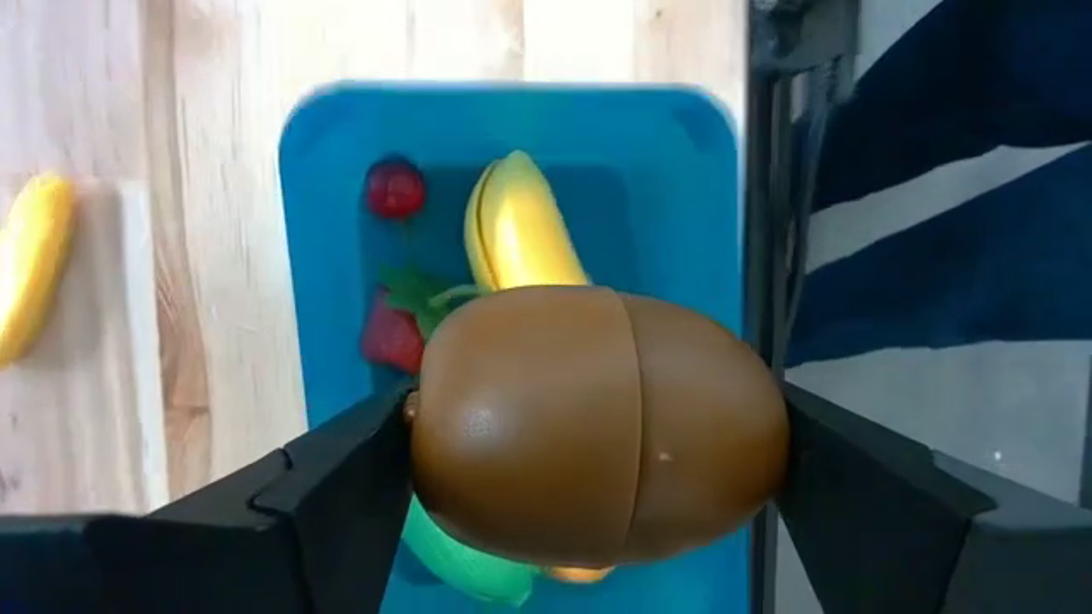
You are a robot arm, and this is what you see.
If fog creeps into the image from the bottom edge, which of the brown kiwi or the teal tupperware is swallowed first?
The brown kiwi.
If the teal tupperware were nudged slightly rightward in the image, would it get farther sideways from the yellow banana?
No.
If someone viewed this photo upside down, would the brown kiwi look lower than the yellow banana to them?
No.
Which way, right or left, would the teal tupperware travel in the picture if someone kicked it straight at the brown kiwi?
Right.
